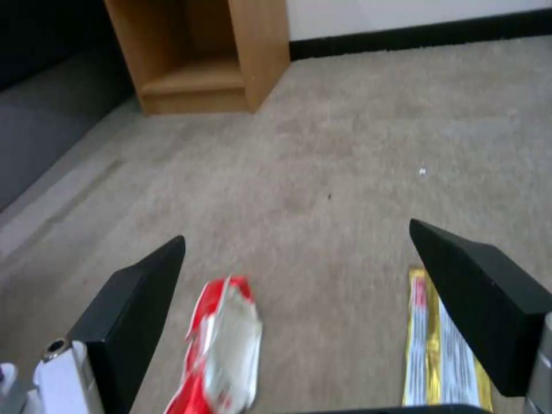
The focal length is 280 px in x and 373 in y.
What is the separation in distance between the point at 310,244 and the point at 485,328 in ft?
1.066

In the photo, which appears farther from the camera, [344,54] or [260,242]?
[344,54]

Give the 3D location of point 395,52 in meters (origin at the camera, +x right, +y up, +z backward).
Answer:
(0.355, 0.337, -0.833)

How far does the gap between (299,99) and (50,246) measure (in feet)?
1.963

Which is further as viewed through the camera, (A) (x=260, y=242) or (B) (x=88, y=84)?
(B) (x=88, y=84)

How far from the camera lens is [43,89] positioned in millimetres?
765

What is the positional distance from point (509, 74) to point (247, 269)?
26.04 inches

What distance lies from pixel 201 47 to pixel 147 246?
0.747 metres

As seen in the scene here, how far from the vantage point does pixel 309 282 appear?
14.42 inches

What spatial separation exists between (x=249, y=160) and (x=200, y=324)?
1.132 ft

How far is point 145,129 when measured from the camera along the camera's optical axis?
0.823 m

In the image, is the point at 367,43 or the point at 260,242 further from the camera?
the point at 367,43

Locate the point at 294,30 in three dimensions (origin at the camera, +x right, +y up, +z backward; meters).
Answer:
(0.063, 0.431, -0.930)

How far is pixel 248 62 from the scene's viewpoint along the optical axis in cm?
71.5

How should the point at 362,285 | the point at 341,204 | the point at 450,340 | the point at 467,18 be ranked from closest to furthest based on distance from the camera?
the point at 450,340 → the point at 362,285 → the point at 341,204 → the point at 467,18

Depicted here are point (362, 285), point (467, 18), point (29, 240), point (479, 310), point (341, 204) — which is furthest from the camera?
point (467, 18)

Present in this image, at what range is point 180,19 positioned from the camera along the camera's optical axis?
0.983m

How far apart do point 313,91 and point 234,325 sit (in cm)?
59.5

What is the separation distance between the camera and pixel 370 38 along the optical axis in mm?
858

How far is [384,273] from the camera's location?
1.158ft

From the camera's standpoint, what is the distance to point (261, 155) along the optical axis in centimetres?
60.1

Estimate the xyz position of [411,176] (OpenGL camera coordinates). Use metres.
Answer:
(0.222, 0.035, -0.462)

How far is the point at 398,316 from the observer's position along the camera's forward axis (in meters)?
0.313
